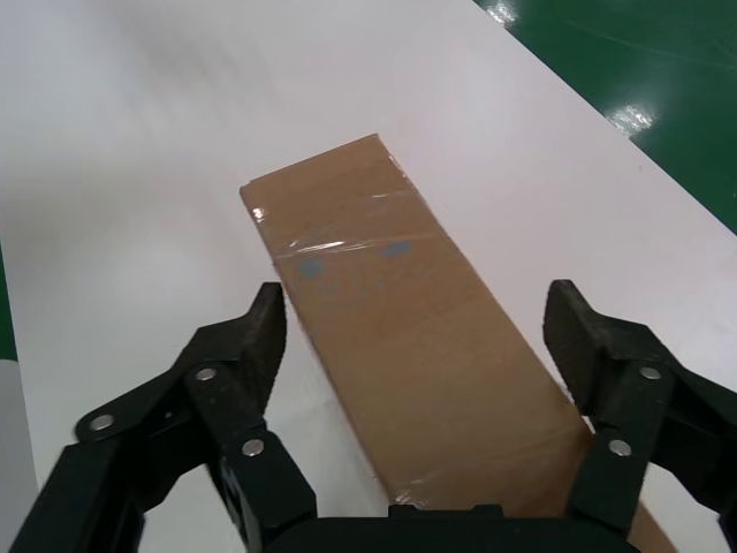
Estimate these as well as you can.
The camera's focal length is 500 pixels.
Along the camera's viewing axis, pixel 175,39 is 60 cm out.
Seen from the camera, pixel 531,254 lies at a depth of 41 cm.
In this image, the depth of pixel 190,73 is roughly 57 cm.
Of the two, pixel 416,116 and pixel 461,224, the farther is pixel 416,116.
